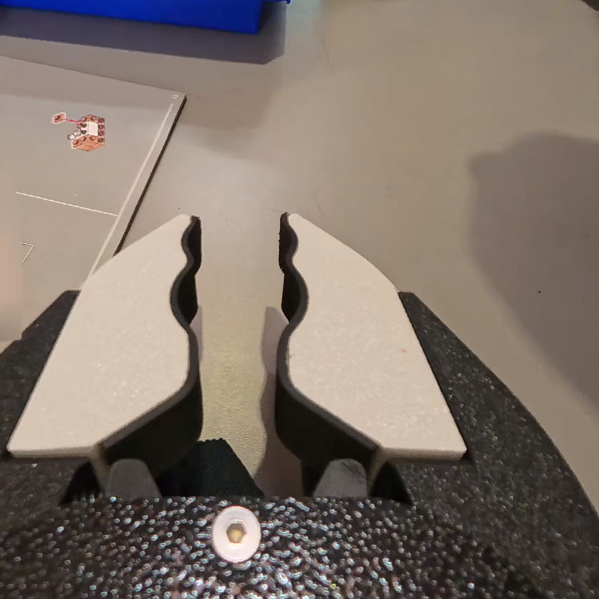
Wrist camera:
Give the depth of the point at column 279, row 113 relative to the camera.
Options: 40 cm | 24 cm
24 cm
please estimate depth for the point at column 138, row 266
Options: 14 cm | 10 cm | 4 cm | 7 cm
10 cm
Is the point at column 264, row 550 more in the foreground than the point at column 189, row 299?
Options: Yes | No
Yes
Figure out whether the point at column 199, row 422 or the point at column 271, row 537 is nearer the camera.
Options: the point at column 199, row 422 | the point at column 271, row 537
the point at column 271, row 537
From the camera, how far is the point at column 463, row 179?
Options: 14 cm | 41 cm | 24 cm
24 cm
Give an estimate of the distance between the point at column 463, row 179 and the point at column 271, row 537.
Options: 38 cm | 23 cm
23 cm
